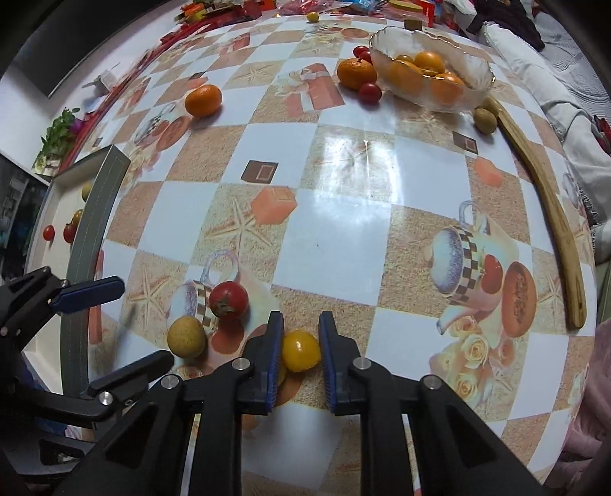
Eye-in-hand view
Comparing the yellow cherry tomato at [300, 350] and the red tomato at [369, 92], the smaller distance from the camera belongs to the yellow cherry tomato.
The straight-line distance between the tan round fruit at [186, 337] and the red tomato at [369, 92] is 231 mm.
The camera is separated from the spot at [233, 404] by 60 mm.
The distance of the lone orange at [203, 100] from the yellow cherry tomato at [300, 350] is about 228 mm.
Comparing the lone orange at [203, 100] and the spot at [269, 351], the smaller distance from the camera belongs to the spot at [269, 351].
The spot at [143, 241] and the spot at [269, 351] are 154 mm apart.
